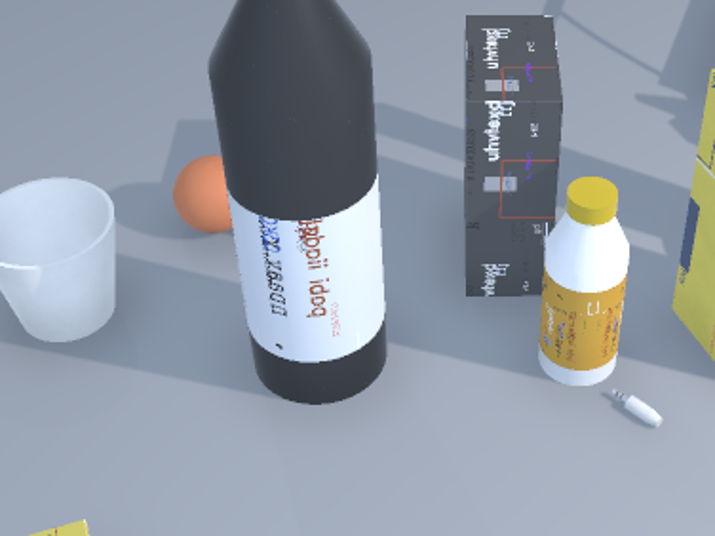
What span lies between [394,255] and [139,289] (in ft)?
0.592

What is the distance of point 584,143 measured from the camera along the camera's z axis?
3.240 feet

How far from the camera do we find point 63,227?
876 mm

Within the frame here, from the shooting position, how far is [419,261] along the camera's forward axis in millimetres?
897

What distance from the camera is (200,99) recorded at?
105.6 cm

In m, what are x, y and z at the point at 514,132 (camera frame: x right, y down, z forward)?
(0.097, -0.084, 0.767)

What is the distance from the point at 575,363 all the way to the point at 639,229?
0.167 m

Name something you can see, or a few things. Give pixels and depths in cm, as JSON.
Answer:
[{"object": "box", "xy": [510, 151], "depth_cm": 77.8}, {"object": "bottle", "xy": [584, 286], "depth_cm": 74.1}]

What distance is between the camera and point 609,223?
2.387 feet

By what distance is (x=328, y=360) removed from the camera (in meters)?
0.776

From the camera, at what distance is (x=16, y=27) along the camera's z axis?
45.32 inches

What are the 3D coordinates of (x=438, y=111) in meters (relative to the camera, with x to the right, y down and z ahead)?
(0.067, -0.130, 1.029)

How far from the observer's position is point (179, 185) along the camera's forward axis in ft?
2.956
